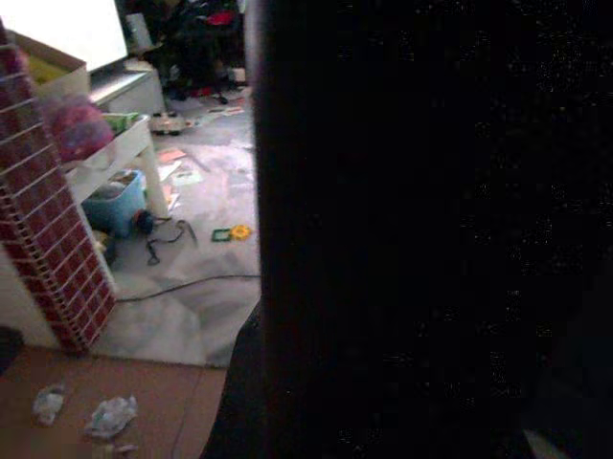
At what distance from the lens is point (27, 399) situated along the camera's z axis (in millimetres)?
859

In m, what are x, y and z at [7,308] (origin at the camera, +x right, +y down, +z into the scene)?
(-0.706, 0.197, 0.910)

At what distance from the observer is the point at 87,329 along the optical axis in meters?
0.951

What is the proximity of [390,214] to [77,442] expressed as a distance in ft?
3.191

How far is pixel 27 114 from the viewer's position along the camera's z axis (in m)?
0.737

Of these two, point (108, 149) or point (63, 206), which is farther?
point (108, 149)

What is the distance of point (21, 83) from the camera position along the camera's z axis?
2.376 ft

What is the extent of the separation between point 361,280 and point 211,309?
1071mm

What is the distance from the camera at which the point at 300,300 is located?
58 mm

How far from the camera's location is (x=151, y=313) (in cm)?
105.8

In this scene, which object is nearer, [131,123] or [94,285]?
[94,285]

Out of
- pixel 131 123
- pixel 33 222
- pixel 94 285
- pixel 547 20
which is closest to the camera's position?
pixel 547 20

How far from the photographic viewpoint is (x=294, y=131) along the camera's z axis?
6.0cm

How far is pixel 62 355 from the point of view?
37.46 inches

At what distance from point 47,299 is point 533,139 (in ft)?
3.312

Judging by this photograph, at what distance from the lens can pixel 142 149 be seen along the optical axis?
123.5 centimetres

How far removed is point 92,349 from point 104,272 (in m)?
0.196

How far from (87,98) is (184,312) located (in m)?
0.636

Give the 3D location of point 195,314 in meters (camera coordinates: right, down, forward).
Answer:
(-0.303, 0.244, 1.057)

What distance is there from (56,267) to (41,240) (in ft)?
0.251

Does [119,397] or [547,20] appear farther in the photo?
[119,397]

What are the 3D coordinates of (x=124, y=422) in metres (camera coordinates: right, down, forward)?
(-0.378, 0.411, 0.801)

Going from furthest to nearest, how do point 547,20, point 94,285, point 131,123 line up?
point 131,123 > point 94,285 > point 547,20
